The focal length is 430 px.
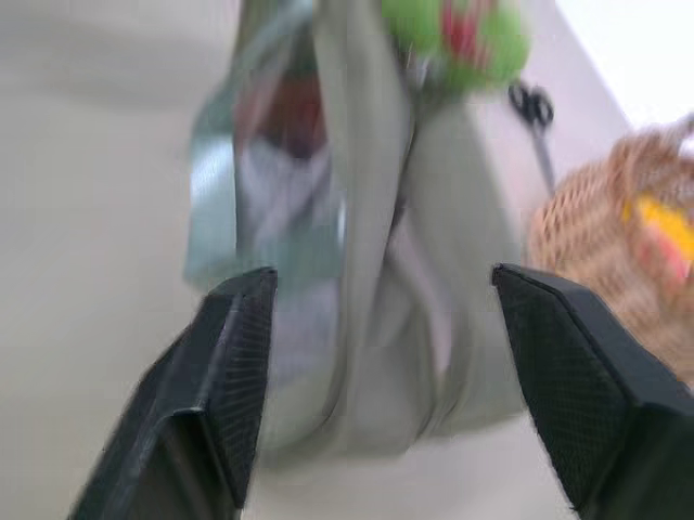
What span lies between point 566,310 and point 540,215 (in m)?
0.327

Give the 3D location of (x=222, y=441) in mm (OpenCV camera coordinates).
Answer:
(-17, 27, 62)

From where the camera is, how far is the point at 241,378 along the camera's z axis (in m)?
0.071

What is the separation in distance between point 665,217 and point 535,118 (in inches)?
6.76

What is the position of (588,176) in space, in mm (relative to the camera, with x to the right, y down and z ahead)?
(197, -67, 342)

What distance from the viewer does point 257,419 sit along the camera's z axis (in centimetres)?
7.9

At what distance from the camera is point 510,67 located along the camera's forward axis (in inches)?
5.56

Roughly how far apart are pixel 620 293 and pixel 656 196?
6.66 inches

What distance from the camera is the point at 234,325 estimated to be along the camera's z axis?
0.071 metres

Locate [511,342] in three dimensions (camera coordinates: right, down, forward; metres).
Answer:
(0.037, 0.018, 0.094)

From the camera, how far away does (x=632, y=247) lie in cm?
28.0

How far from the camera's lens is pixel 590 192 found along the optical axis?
0.324 metres

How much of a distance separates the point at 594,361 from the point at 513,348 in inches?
1.18

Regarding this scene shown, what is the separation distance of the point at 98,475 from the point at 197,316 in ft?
0.088

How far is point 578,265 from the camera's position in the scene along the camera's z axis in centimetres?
31.6

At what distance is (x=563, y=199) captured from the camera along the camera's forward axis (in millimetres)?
353

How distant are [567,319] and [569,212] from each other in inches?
11.91

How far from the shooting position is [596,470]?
6.4 centimetres
